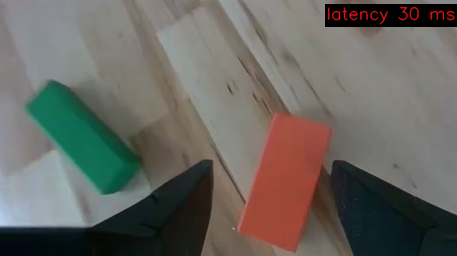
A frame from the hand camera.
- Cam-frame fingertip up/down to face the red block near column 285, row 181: down
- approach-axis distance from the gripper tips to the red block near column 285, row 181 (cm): 2
